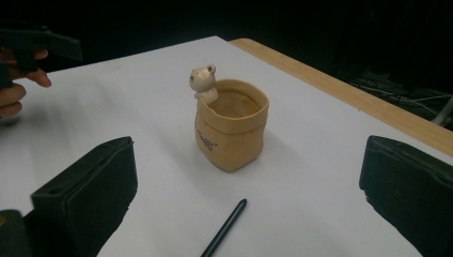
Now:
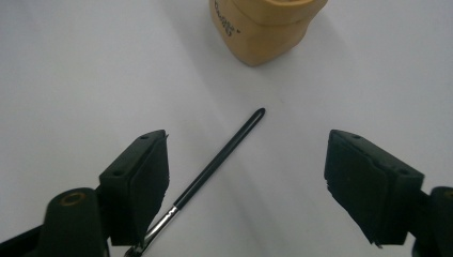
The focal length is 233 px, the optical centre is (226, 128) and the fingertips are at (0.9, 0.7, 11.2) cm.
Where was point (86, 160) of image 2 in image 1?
out of view
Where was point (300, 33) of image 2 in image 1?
[259, 142]
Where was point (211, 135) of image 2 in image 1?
[203, 226]
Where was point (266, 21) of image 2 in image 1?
[231, 131]
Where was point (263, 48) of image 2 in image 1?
[235, 154]
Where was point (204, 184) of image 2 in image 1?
out of view
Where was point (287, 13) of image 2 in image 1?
[243, 124]
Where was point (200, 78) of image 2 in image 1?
[191, 185]
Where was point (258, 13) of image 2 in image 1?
[224, 126]
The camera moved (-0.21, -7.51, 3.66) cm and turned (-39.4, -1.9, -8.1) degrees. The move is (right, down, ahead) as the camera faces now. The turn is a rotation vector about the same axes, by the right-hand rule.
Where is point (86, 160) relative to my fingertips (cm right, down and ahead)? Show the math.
In image 1: out of view, so can't triangulate
Estimated depth: about 17.9 cm
Right of the camera: about -10.9 cm
Down from the camera: about 2.5 cm
Offset = (right, down, depth) - fingertips = (-10.9, 2.5, 17.9) - (0.9, 0.7, 11.2) = (-11.8, 1.8, 6.7) cm
Between the fingers? no
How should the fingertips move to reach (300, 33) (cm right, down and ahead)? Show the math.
In image 1: (259, 142)
Lens distortion: small
With the camera's turn undone = (259, 142) rotated by (39.4, 1.9, 8.1) degrees = (286, -34)
Parallax in y = -34 - 33 = -67 px
Pixels from centre = -34 - 128 = -162 px
Depth = (focal length * move down - pixels from centre * move ahead) / parallax = (233 * (-7.51) - (-162) * 3.66) / (-67) = (-1749.83 - (-592.92)) / (-67) = -1156.91 / (-67) = 17.3 cm
Right of the camera = (x - centre x) * depth / focal length = (300 - 226) * 17.3 / 233 = 5.5 cm
Down from the camera = (y - centre y) * depth / focal length = (33 - 128) * 17.3 / 233 = -7.1 cm
Offset = (right, down, depth) - fingertips = (5.5, -7.1, 17.3) - (0.9, 0.7, 11.2) = (4.6, -7.8, 6.1) cm
Between the fingers? no
